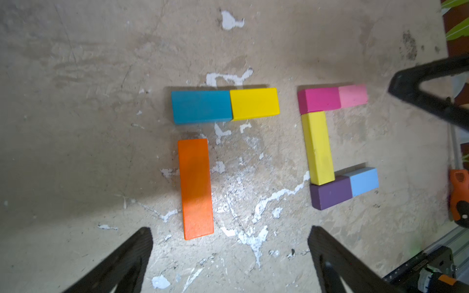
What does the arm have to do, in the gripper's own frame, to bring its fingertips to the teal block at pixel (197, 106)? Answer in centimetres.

3.5 centimetres left, 4.6 centimetres up, 10.0 centimetres forward

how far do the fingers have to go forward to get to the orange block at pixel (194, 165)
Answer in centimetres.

7.2 centimetres

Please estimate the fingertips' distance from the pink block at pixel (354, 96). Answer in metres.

0.259 metres

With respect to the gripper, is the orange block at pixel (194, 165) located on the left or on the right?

left

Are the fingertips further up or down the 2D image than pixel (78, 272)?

up

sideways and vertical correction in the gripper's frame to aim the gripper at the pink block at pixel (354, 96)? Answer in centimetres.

17.9 centimetres right, 3.8 centimetres up

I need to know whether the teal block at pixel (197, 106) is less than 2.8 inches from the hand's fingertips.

no

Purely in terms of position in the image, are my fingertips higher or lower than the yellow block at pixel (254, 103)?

lower

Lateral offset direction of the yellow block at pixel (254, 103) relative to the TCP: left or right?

right

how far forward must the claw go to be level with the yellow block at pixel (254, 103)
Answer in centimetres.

12.3 centimetres

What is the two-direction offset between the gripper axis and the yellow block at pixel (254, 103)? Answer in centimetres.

2.5 centimetres right, 4.3 centimetres up

